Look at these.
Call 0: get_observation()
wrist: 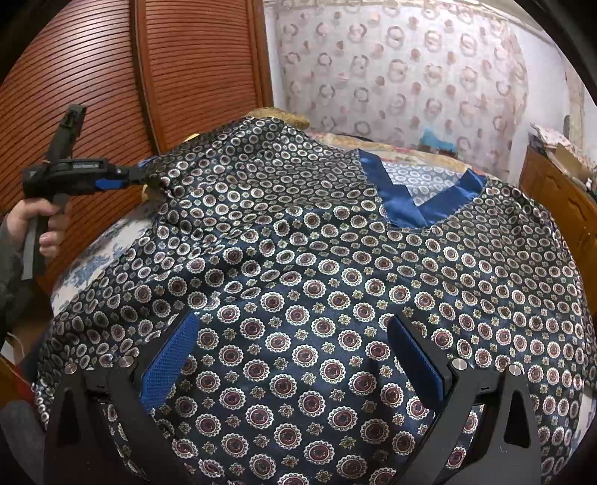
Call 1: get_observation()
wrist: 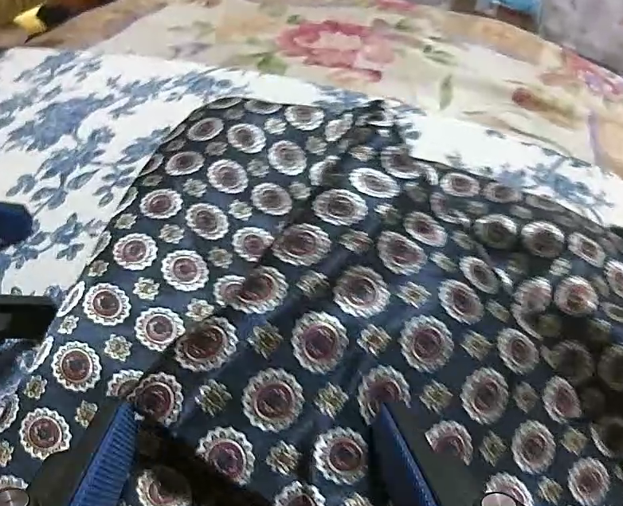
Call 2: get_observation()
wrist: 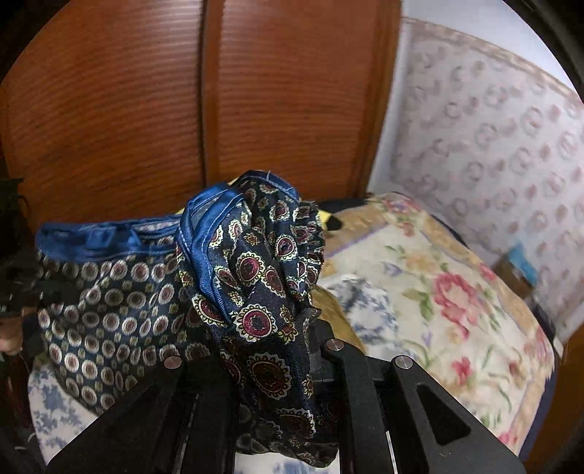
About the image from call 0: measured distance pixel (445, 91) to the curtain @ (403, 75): 0.370 m
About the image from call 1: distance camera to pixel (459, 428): 0.131 m
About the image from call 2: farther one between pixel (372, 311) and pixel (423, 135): pixel (423, 135)
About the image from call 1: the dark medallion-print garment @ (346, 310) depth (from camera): 0.145 m
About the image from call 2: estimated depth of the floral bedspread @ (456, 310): 0.571 m
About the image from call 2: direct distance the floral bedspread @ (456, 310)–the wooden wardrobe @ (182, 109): 1.049 m
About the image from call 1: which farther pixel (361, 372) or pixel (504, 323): pixel (504, 323)
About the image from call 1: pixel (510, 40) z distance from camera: 1.065 m
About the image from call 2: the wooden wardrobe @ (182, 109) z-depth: 0.499 m
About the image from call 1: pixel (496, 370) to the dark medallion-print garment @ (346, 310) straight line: 0.052 m
